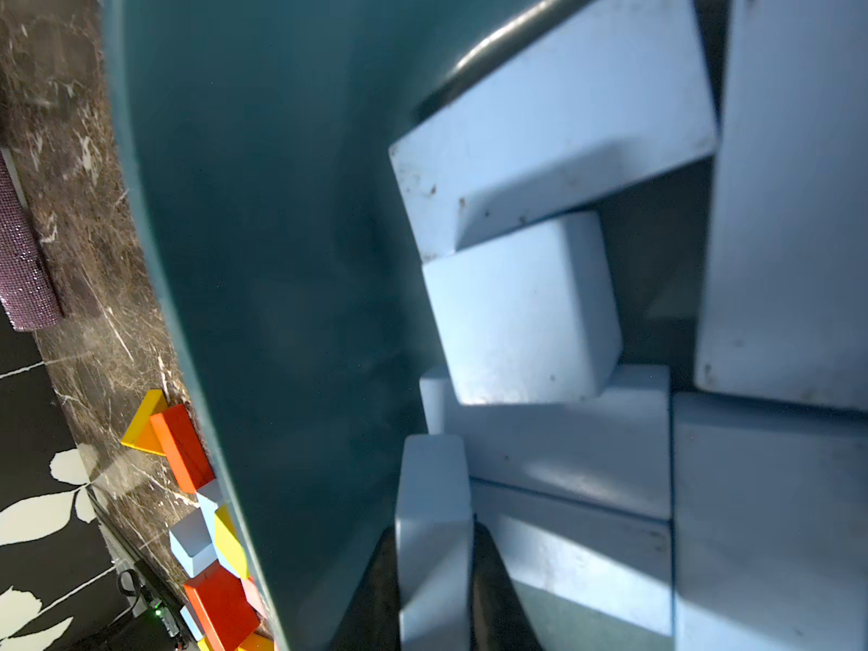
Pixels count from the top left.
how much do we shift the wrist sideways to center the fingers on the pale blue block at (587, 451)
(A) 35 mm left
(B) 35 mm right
B
